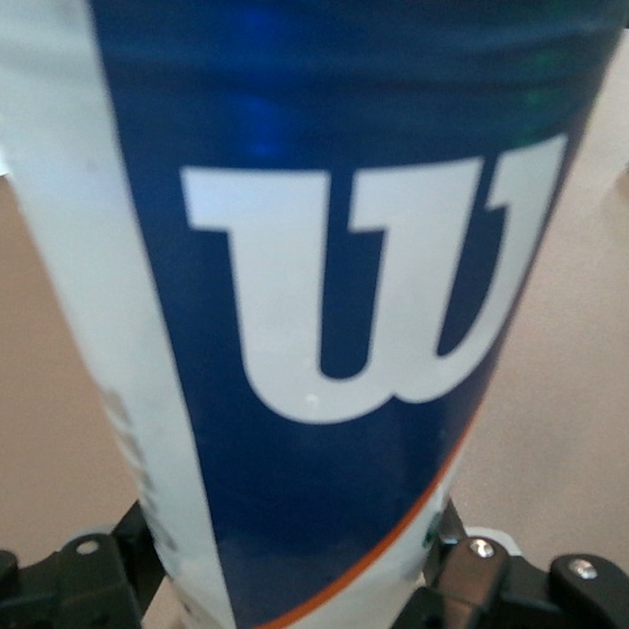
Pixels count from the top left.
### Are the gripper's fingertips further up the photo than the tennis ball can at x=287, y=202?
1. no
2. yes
1

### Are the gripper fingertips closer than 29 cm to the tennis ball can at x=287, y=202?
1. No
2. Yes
2

